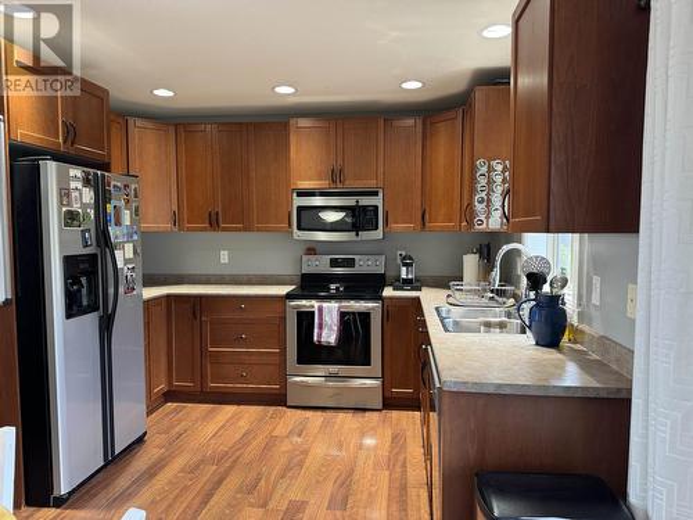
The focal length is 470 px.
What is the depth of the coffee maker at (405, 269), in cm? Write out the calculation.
Endpoints: (406, 253), (406, 290)
Physical size ≈ 31.0 cm
Size in the image = 290 - 253 = 37 px
Distance = focal length × physical size / size in the image = 470 × 31.0 / 37 = 393.8 cm
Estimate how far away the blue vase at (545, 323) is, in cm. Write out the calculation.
Endpoints: (542, 292), (541, 346)
Physical size ≈ 22.0 cm
Size in the image = √((542 - 541)² + (346 - 292)²) = 54 px
Distance = focal length × physical size / size in the image = 470 × 22.0 / 54 = 191.5 cm
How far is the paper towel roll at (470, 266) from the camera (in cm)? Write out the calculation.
Endpoints: (470, 253), (470, 284)
Physical size ≈ 24.0 cm
Size in the image = 284 - 253 = 31 px
Distance = focal length × physical size / size in the image = 470 × 24.0 / 31 = 363.9 cm
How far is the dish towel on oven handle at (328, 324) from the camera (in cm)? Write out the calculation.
Endpoints: (327, 302), (325, 346)
Physical size ≈ 31.7 cm
Size in the image = √((327 - 325)² + (346 - 302)²) = 44 px
Distance = focal length × physical size / size in the image = 470 × 31.7 / 44 = 338.6 cm
